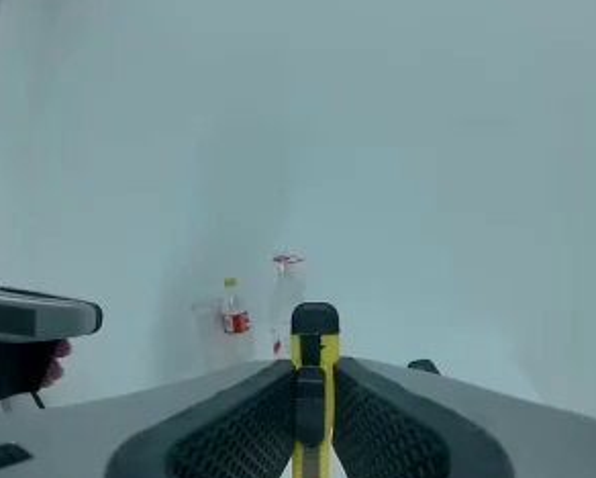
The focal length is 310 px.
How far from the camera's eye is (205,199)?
0.791 m

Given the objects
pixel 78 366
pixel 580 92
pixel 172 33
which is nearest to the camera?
pixel 580 92

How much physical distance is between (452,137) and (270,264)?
0.511 meters

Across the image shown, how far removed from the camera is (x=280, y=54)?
70.4 centimetres

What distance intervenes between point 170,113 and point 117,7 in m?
0.598

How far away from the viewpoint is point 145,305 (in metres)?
0.875

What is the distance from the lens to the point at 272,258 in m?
0.743

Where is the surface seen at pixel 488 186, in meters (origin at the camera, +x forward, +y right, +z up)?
(0.586, 0.412, 0.107)

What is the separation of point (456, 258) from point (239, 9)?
873 millimetres

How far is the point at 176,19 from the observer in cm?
80.3

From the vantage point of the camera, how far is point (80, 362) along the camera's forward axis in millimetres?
971

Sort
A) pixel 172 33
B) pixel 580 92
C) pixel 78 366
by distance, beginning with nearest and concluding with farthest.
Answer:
1. pixel 580 92
2. pixel 172 33
3. pixel 78 366

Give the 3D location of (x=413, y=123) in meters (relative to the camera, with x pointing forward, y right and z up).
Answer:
(0.624, 0.256, 0.255)

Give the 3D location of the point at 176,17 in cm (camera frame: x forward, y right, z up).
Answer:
(80.2, -39.9, 68.7)

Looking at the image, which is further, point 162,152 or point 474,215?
point 162,152

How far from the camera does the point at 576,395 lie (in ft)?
1.796

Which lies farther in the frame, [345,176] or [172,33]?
[172,33]

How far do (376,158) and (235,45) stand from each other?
1.640ft

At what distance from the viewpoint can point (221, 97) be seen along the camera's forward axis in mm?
762

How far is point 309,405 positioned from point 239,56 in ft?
2.808

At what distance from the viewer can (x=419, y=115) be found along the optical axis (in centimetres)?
61.7

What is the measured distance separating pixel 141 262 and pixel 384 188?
710mm
